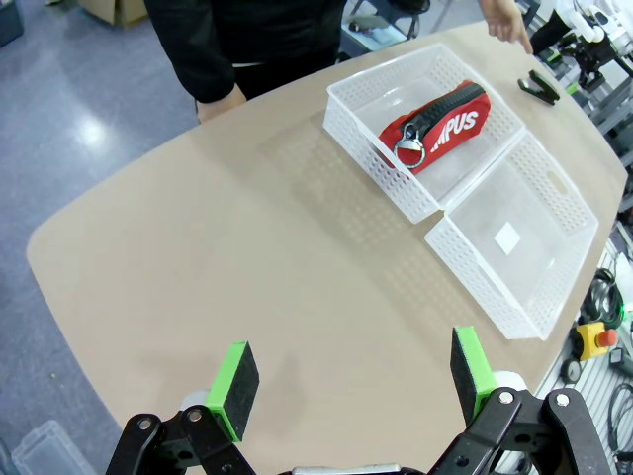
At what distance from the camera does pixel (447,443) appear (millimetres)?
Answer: Around 383 millimetres.
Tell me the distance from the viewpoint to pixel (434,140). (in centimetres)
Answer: It's about 46.0 centimetres away.
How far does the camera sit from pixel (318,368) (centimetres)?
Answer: Somewhere near 38.3 centimetres.
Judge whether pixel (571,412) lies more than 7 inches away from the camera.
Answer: no
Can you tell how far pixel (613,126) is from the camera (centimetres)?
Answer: It's 162.6 centimetres away.
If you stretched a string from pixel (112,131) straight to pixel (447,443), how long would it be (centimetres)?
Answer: About 168.9 centimetres apart.
